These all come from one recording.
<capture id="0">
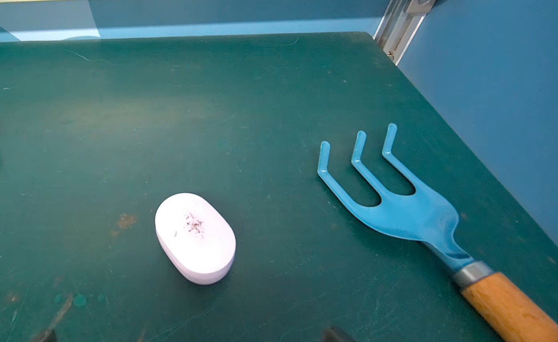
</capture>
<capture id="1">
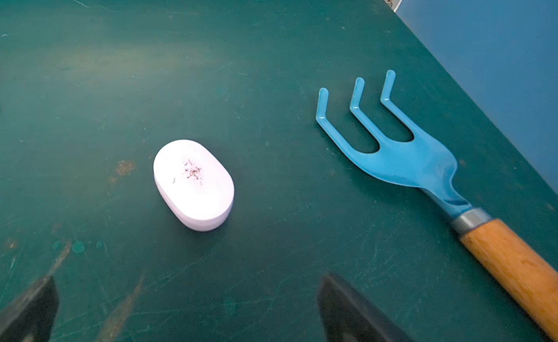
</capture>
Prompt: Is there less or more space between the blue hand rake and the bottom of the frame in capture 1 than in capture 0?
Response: More.

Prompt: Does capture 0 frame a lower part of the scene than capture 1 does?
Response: No.

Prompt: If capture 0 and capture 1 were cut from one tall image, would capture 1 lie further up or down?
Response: Down.

